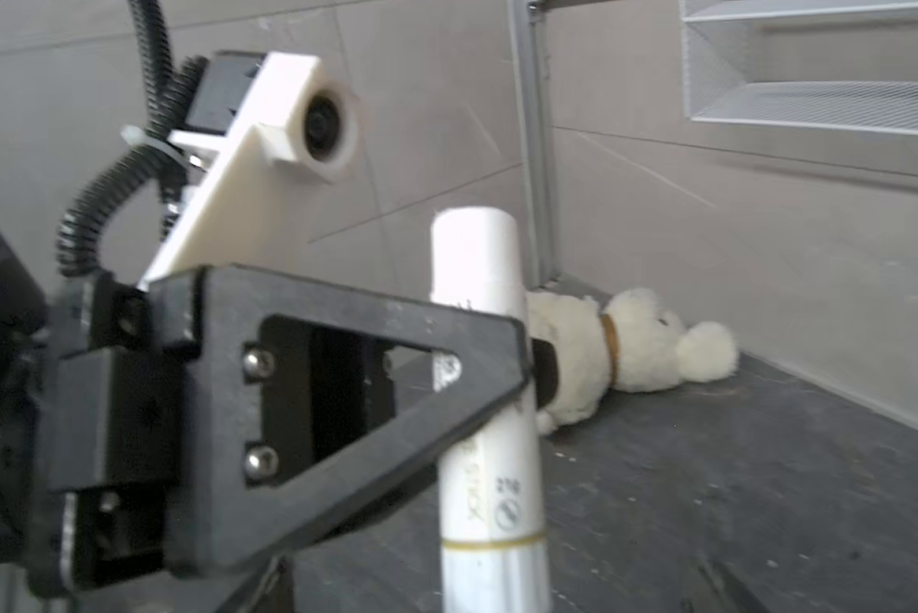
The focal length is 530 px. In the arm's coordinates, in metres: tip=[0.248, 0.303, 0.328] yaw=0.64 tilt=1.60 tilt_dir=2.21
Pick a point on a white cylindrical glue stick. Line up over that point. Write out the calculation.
White cylindrical glue stick: pixel (497, 596)
Spot straight below the gripper: below the picture
Offset right in the picture ≈ 0.001 m
Offset up in the picture ≈ 0.011 m
Picture right, in the arm's axes = (cos(yaw), sin(yaw)) = (cos(0.64), sin(0.64)) = (0.802, 0.597)
Picture up, in the arm's axes = (-sin(yaw), cos(yaw)) = (-0.597, 0.802)
Move = offset right * picture right + offset up * picture up = 0.001 * (0.802, 0.597) + 0.011 * (-0.597, 0.802) = (-0.006, 0.009) m
New position = tip + move = (0.248, 0.303) + (-0.006, 0.009) = (0.242, 0.312) m
Length of the move = sqrt((-0.006)^2 + 0.009^2) = 0.011 m
Lined up to begin with (within 0.02 m)? 0.011 < 0.02, so yes
